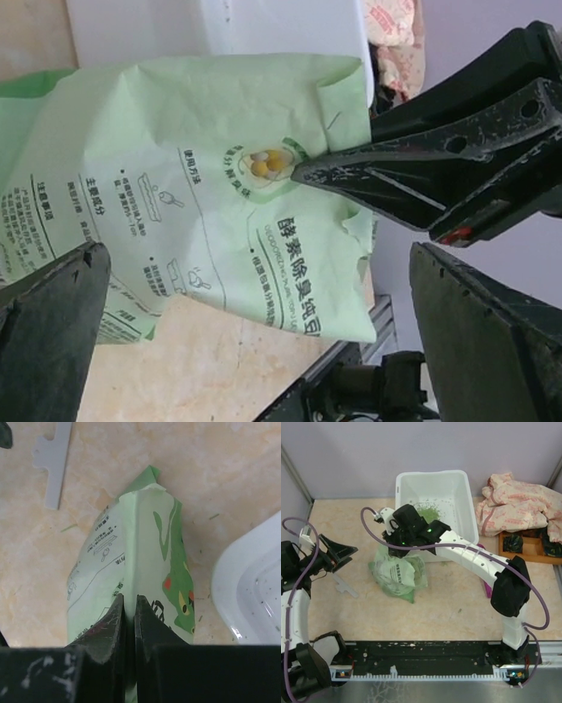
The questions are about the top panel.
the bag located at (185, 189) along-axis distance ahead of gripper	8.3 cm.
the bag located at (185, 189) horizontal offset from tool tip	Left: 3.5 cm.
